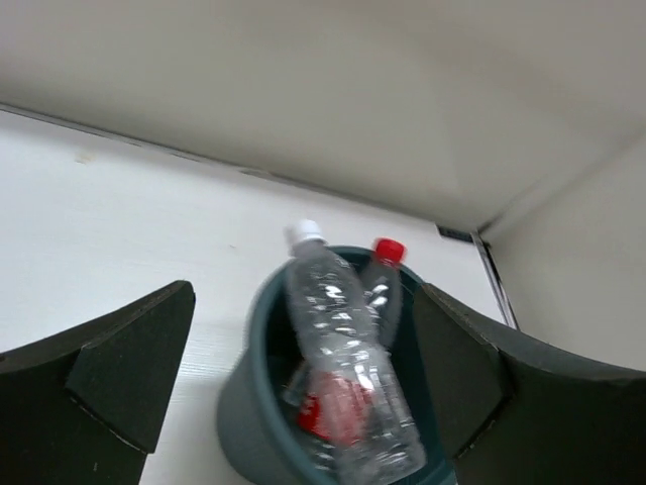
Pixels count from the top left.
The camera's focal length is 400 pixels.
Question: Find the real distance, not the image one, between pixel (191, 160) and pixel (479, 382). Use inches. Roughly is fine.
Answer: 28 inches

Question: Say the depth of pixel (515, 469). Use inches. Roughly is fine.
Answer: 3 inches

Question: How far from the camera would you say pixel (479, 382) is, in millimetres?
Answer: 88 millimetres

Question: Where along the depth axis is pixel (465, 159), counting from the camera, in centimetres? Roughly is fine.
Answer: 79 centimetres

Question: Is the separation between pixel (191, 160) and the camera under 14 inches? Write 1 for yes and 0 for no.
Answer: 0

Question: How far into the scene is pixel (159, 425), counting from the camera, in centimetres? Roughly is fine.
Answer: 12 centimetres

